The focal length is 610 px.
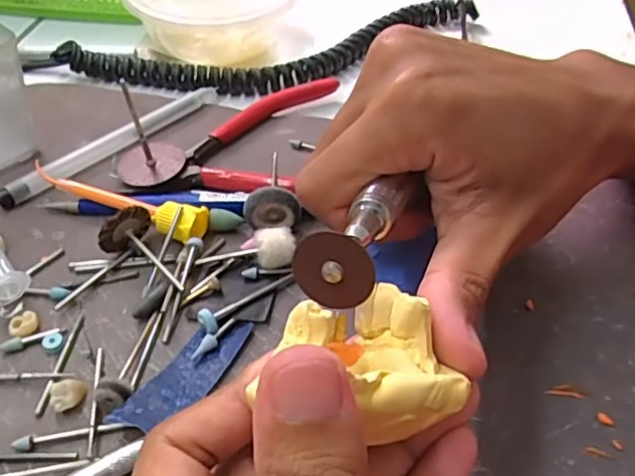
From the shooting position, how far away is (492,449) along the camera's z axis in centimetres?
20.5

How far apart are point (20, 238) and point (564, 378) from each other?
0.760ft

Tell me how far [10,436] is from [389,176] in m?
0.15

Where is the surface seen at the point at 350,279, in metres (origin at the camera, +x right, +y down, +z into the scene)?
(0.008, 0.010, 0.149)

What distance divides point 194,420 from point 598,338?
0.548 ft

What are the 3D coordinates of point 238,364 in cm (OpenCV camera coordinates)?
(-2.9, 4.7, 22.6)

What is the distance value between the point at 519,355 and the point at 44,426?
0.17 metres

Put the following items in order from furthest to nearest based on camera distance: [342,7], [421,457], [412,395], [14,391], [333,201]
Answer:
[342,7], [14,391], [333,201], [421,457], [412,395]

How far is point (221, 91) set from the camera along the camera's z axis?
1.138ft

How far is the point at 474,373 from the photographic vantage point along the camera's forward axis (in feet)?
0.50

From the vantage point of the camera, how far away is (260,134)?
323 millimetres

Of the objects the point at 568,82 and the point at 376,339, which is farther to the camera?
the point at 568,82

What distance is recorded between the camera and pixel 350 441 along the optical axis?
0.11 meters

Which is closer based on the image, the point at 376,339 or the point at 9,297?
the point at 376,339

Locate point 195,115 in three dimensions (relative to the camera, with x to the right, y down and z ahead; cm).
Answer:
(-6.7, -6.7, 33.3)

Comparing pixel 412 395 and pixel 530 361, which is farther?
pixel 530 361

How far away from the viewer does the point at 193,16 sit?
340mm

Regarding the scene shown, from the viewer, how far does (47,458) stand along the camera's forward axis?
0.647 feet

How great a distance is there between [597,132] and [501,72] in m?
0.04

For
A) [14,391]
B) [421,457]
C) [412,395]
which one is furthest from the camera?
[14,391]

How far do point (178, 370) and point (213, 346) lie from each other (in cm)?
1.5

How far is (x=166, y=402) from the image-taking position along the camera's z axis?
208mm

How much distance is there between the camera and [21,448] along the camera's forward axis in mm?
198
